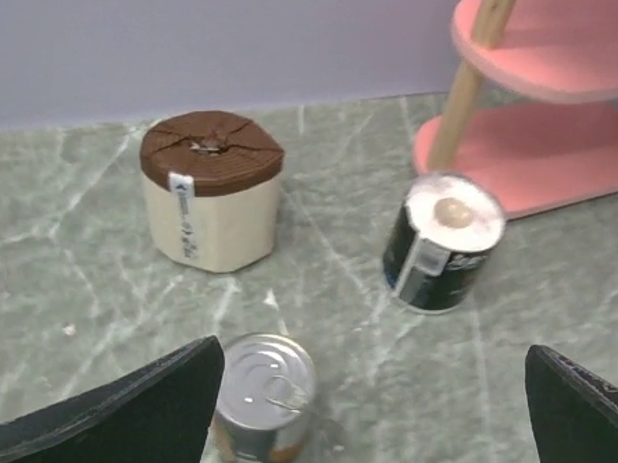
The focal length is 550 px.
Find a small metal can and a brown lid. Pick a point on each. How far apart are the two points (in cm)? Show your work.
Small metal can: pixel (270, 381), depth ≈ 37.3 cm
Brown lid: pixel (222, 149), depth ≈ 47.8 cm
Gap across the image ≈ 19.8 cm
Depth gap = 47.8 - 37.3 = 10.5 cm
Straight-line distance = √(gap across the image² + depth gap²) = √(19.8² + 10.5²) = 22.4 cm
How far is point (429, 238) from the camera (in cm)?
48.3
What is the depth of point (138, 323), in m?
0.491
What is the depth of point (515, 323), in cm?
58.6
